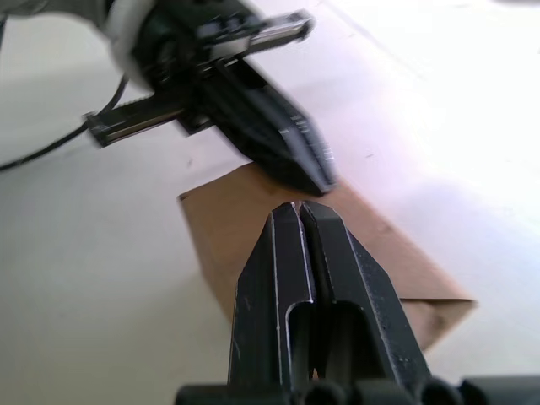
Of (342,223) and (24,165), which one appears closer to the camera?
(342,223)

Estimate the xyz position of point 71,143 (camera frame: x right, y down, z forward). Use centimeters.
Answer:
(-15.9, -4.6, 25.8)

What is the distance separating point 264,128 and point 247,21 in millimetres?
55

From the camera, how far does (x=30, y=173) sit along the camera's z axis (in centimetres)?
23.9

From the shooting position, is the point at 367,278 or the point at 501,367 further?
the point at 501,367

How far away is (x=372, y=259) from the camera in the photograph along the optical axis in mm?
71

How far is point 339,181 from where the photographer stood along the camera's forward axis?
5.74 inches

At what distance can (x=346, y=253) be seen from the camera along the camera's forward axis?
0.07 metres

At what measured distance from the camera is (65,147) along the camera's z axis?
0.838 ft

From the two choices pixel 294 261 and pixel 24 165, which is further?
pixel 24 165

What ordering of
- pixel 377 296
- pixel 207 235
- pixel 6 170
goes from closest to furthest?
pixel 377 296 → pixel 207 235 → pixel 6 170

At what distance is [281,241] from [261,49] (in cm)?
12.3

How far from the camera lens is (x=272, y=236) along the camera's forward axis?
7.4 centimetres

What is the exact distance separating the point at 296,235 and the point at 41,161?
0.25m

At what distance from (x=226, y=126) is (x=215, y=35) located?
0.04 metres

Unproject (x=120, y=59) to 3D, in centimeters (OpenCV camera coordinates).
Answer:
(-7.5, -7.0, 16.0)

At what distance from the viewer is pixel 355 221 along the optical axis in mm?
133

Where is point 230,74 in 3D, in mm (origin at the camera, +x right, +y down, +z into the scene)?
(-18, -55, 143)

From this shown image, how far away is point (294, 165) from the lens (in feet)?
0.44

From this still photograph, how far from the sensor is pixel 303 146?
13.5 centimetres

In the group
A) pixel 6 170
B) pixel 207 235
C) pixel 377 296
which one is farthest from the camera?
pixel 6 170

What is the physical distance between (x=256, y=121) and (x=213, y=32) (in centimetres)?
4.2

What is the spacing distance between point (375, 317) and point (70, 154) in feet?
0.87
